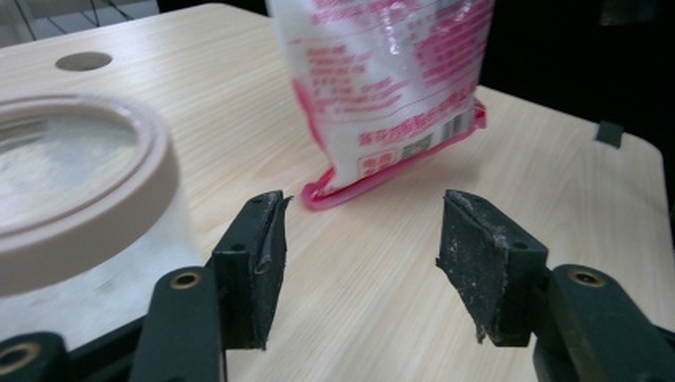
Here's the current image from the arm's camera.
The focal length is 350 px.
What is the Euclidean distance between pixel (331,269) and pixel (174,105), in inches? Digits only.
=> 8.4
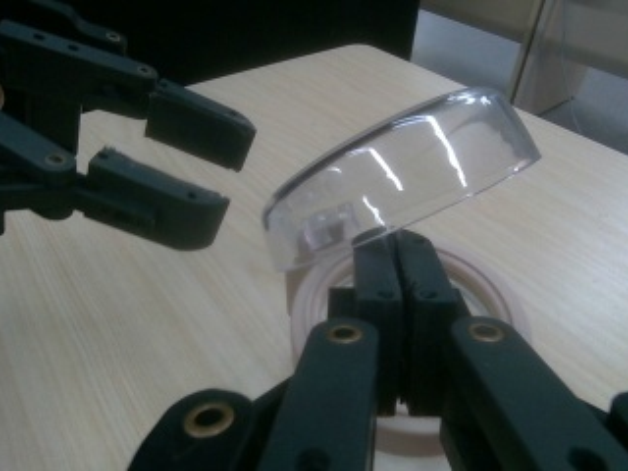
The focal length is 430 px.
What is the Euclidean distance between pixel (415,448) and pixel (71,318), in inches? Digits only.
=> 8.6
